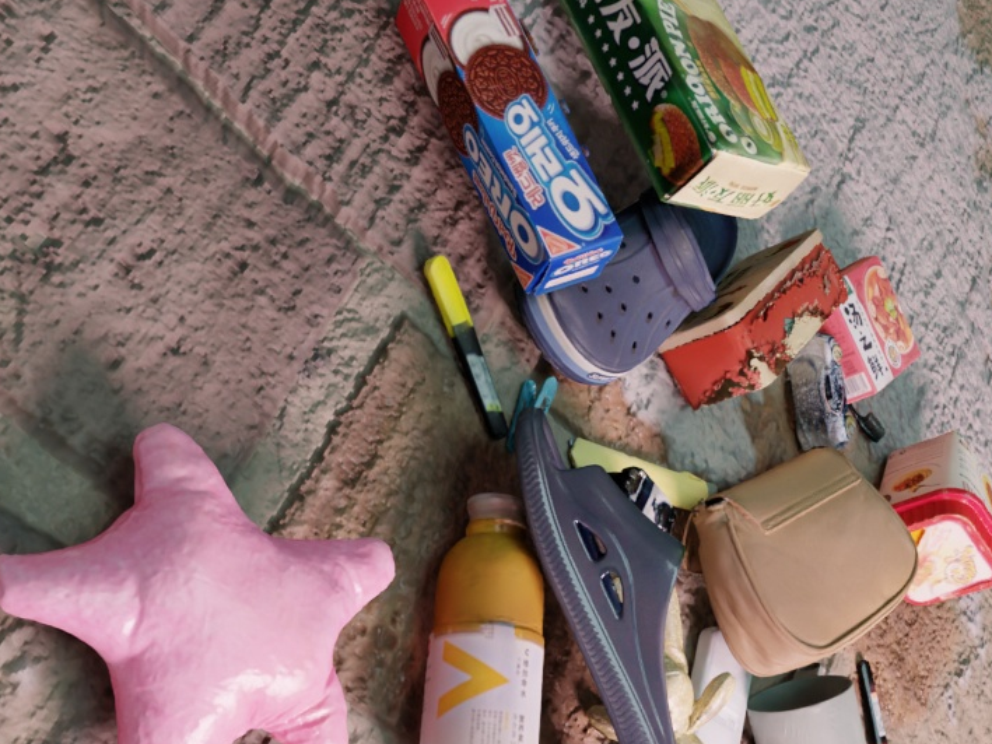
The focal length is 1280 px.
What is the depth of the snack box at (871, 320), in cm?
114.2
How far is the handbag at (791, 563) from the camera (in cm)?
98.8
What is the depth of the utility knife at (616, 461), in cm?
93.3
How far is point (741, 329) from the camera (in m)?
0.97
